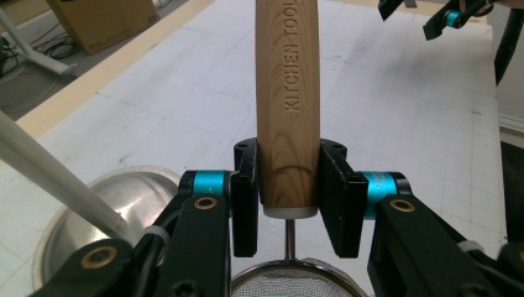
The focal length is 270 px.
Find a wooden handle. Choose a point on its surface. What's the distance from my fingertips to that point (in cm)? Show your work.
Where the fingertips would meet: at (285, 166), depth: about 11.4 cm
Wooden handle: at (286, 46), depth: about 9.2 cm
Ahead = object depth - fingertip depth = 9.2 - 11.4 = -2.2 cm
Right of the fingertips: about -0.1 cm
Down from the fingertips: about -4.2 cm
Straight-line distance = sqrt(ahead^2 + right^2 + down^2) = sqrt((-2.2)^2 + (-0.1)^2 + (-4.2)^2) = 4.7 cm
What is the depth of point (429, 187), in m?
0.265
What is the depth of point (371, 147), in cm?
29.9
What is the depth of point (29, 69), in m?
1.608
